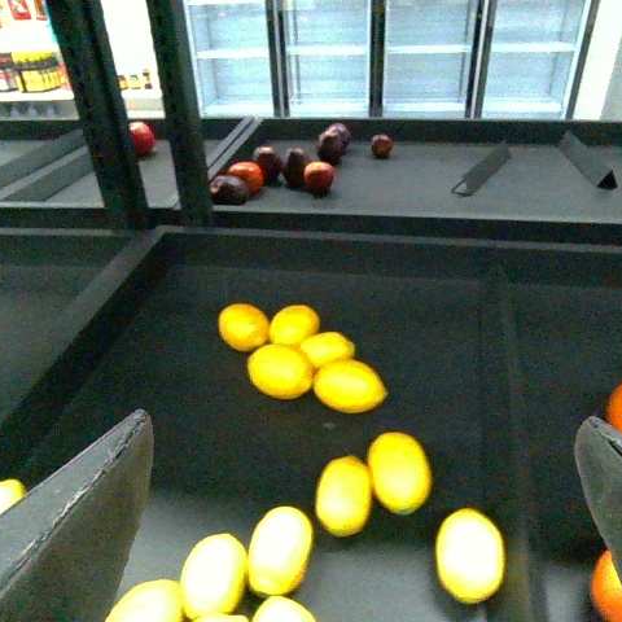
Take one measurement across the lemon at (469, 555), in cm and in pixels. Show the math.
Actual span ≈ 5.9 cm
Endpoints: (436, 555), (504, 555)
Apparent span = 504 − 436 = 68 px
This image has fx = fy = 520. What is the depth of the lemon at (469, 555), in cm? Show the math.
Depth = focal length × actual span ÷ apparent span = 520 × 5.9 ÷ 68 = 45.1 cm
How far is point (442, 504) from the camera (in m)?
0.552
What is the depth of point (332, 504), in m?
0.514
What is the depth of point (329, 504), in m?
0.515
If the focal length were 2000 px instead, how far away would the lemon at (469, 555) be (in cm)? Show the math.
Depth = focal length × actual span ÷ apparent span = 2000 × 5.9 ÷ 68 = 173.5 cm
